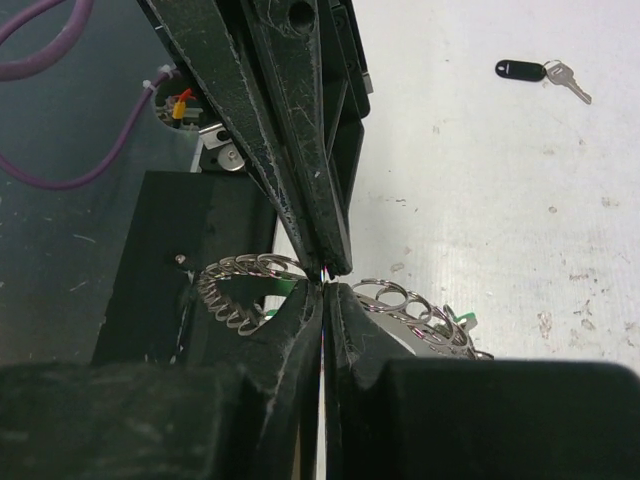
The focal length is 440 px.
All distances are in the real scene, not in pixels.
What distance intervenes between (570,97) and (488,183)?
0.13m

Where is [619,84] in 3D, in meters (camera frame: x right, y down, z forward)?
(0.289, -0.150, 0.406)

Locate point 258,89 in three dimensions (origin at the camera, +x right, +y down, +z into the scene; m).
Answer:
(-0.019, -0.047, 0.136)

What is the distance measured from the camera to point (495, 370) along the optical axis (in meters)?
0.03

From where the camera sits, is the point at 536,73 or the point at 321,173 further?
the point at 536,73

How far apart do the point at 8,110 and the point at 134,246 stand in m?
0.24

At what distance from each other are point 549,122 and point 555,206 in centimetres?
8.8

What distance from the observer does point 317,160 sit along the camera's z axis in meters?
0.14

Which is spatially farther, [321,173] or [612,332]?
[612,332]

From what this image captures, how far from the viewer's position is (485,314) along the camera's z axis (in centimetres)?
34.3

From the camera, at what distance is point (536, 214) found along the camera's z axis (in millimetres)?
369

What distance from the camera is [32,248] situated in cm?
41.1

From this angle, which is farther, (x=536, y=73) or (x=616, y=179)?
(x=536, y=73)

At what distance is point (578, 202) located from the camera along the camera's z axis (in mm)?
368

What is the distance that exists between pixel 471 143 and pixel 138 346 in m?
0.34

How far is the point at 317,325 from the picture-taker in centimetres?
11.1

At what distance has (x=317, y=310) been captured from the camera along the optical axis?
121 mm
